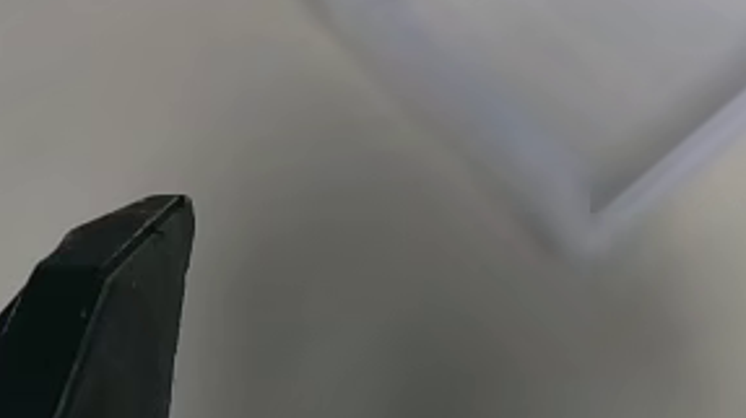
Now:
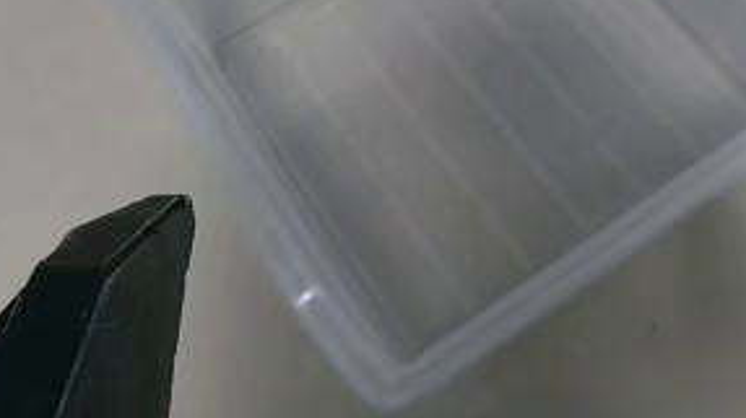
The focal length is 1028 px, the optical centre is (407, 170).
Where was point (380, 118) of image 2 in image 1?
[498, 68]
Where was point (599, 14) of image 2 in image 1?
out of view
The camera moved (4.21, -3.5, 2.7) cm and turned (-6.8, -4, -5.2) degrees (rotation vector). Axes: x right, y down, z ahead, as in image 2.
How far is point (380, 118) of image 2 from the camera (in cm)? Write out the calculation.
In image 1: (498, 68)
Lens distortion: small
Without the rotation = (498, 68) rotated by (6.8, 4, 5.2) degrees = (588, -46)
Disparity in x = 588 - 380 = 208 px
Pixels from centre = 588 - 407 = 181 px
Depth = (focal length * move right - pixels from centre * move ahead) / disparity = (1028 * 4.21 - 181 * 2.7) / 208 = (4327.88 - 488.7) / 208 = 3839.18 / 208 = 18.5 cm
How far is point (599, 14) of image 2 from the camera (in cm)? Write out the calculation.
In image 1: out of view, so can't triangulate
Estimated depth: about 18.6 cm
